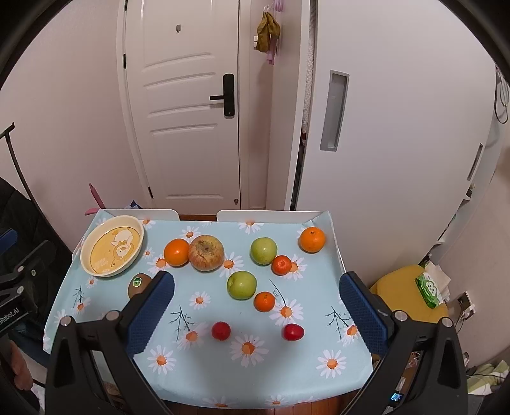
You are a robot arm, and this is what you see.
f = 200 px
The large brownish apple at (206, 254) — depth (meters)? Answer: About 0.349 meters.
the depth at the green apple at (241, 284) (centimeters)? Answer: About 31.4 centimeters.
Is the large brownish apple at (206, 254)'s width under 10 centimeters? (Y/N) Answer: Y.
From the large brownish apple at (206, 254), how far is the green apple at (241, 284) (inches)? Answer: About 3.5 inches.
